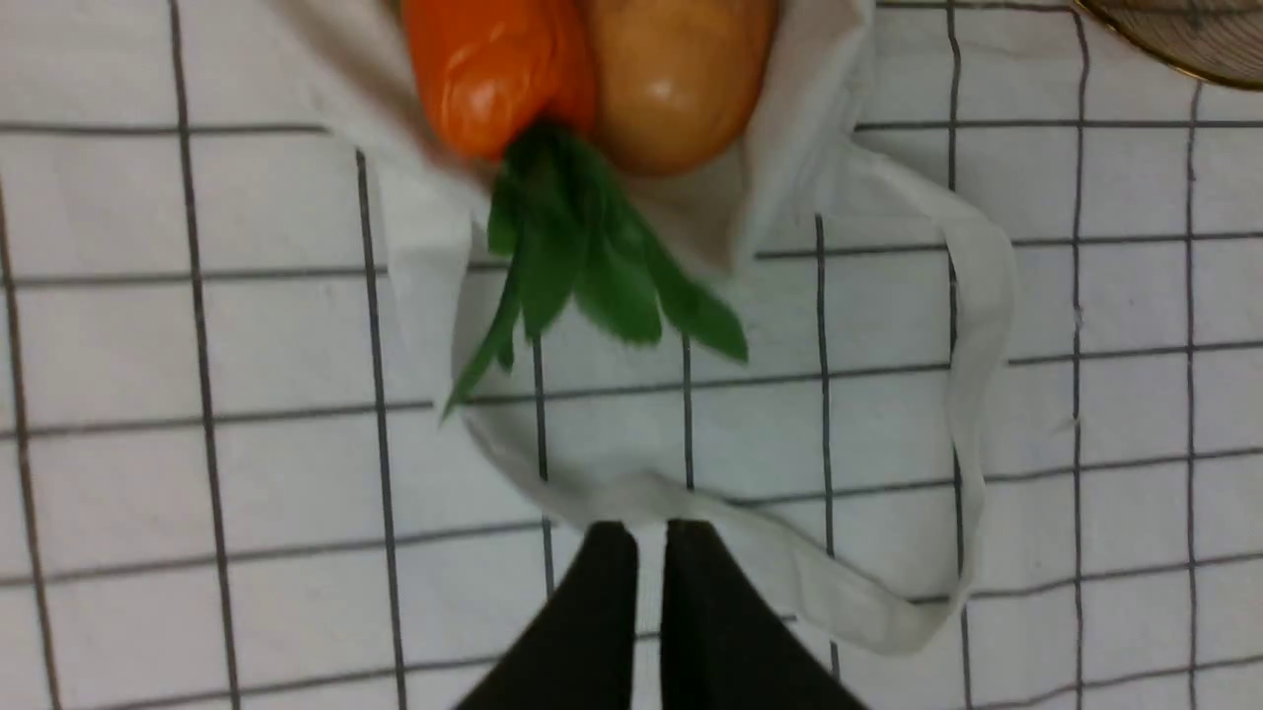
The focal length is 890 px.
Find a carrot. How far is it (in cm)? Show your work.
Location: (501, 57)
Endpoints: (416, 79), (595, 79)
Apparent size = 595 - 416 = 179 px
Real size ≈ 4.0 cm
Distance = focal length · real size / apparent size = 890 · 4.0 / 179 = 19.9 cm
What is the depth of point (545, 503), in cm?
27.8
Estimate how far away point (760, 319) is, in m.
0.291
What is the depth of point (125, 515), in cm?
25.2
